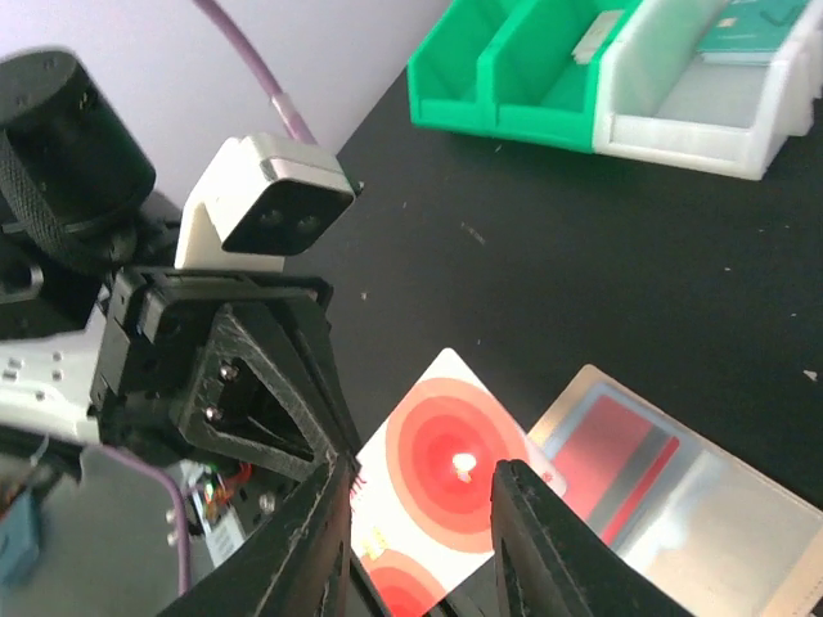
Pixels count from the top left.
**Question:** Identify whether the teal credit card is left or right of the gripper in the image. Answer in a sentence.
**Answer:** It's right for the teal credit card.

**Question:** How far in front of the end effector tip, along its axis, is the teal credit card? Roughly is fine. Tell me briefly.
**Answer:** Looks like 361 millimetres.

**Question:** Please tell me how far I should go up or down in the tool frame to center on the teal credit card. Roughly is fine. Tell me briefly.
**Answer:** Around 97 millimetres up, I think.

